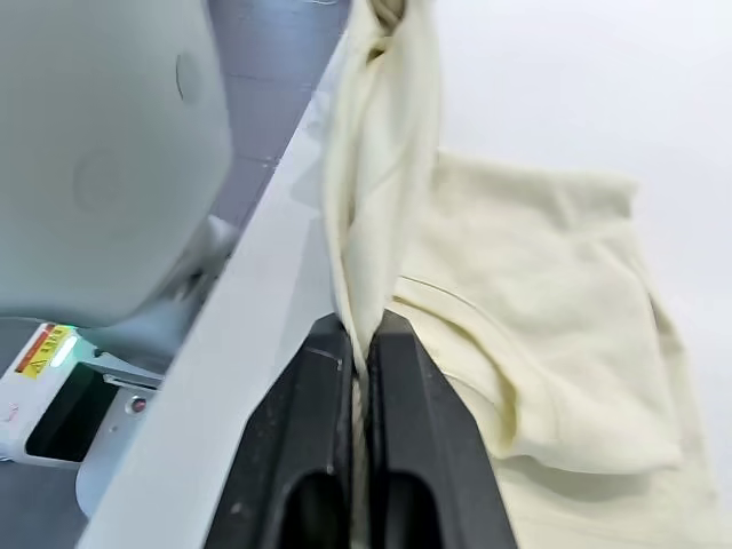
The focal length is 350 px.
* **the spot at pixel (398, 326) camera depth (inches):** 3
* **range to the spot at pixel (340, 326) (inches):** 3
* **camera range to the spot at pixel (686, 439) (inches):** 6
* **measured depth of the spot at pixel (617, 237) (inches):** 8
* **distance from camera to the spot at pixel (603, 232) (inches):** 8
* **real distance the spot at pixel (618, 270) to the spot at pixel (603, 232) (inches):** 1
